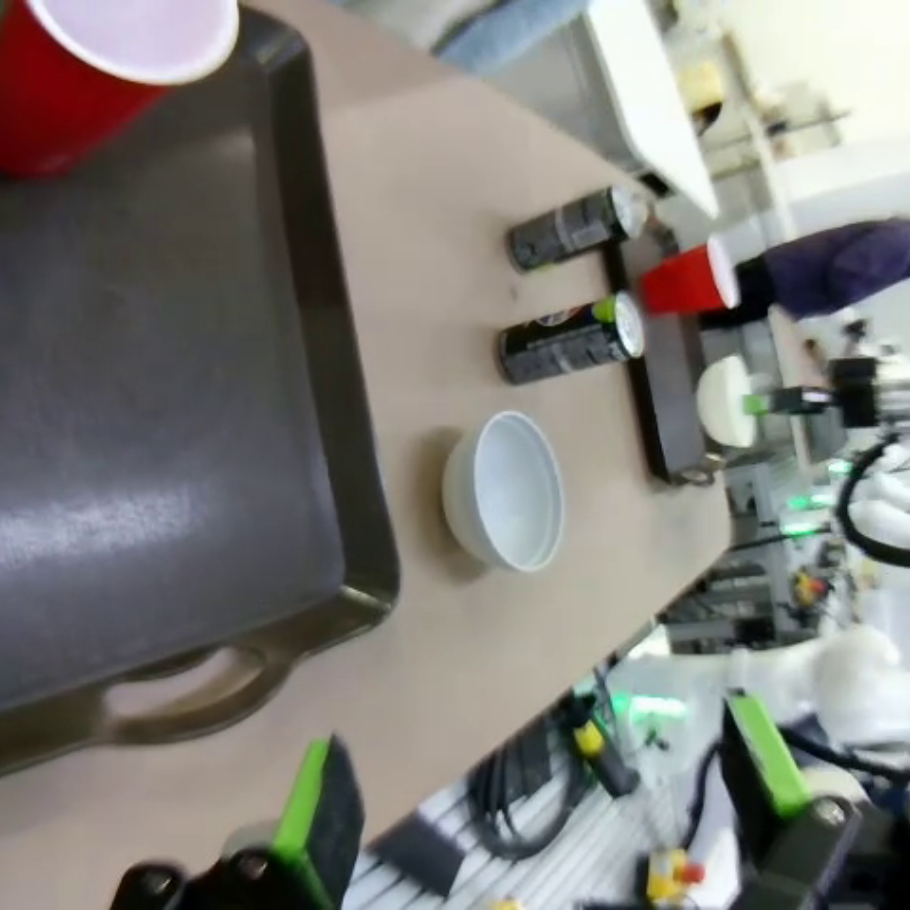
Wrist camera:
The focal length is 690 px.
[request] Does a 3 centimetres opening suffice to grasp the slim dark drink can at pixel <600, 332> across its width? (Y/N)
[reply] N
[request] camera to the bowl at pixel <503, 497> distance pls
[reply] 0.517 metres
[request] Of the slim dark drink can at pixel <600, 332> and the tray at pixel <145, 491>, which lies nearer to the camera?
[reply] the tray
